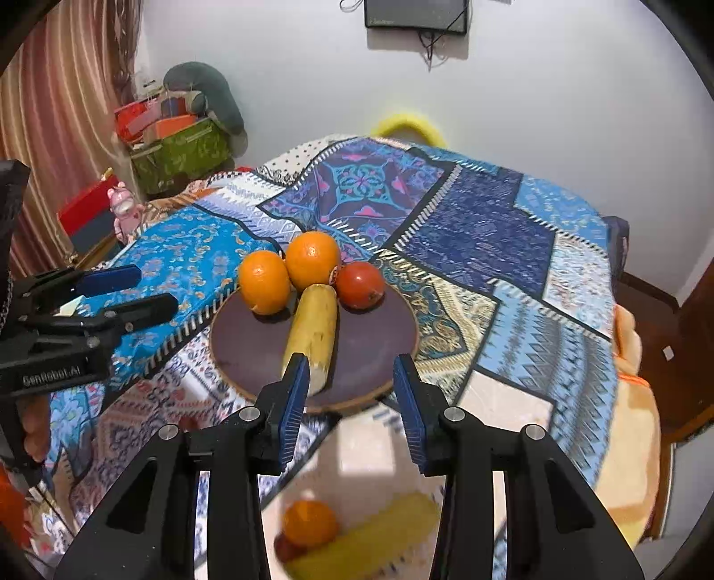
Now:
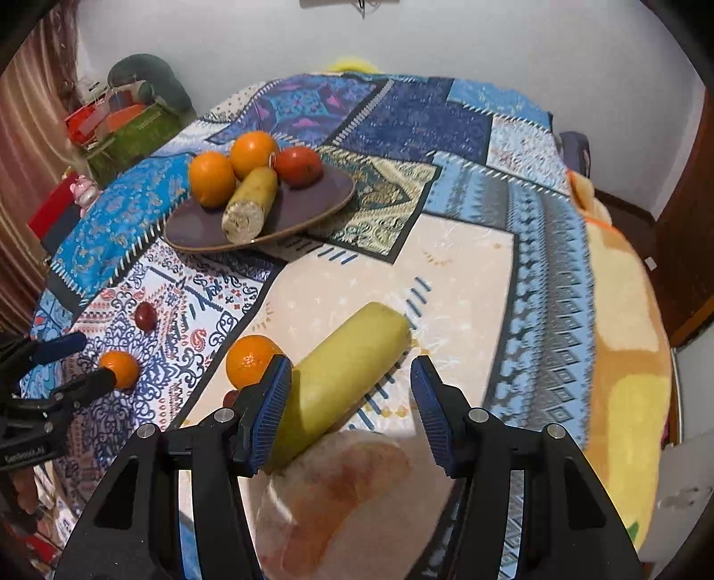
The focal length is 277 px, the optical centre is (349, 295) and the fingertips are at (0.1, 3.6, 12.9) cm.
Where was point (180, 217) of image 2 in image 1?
[226, 319]
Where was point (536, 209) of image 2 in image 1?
[579, 370]
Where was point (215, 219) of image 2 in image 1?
[265, 329]
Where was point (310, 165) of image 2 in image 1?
[373, 294]
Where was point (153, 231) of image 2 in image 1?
[194, 323]
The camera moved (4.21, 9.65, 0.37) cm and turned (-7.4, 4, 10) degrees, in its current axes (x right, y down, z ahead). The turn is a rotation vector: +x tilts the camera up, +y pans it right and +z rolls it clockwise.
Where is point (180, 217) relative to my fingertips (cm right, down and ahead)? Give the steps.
In image 1: (226, 319)
Lens distortion: too large to triangulate
Estimated depth ≈ 24.6 cm
Right of the camera ≈ -17.9 cm
Down from the camera ≈ -8.4 cm
From the fingertips = (right, down, depth) - fingertips = (-17.9, -8.4, 24.6) - (0.1, 3.6, 12.9) = (-18.0, -12.0, 11.7) cm
If I closed now, would that point be between the fingertips? no
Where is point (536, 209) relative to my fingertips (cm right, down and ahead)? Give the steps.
In image 1: (579, 370)
Lens distortion: too large to triangulate
Estimated depth ≈ 22.5 cm
Right of the camera ≈ 19.1 cm
Down from the camera ≈ -8.9 cm
From the fingertips = (right, down, depth) - fingertips = (19.1, -8.9, 22.5) - (0.1, 3.6, 12.9) = (19.0, -12.5, 9.6) cm
If I closed now, would that point be between the fingertips? no
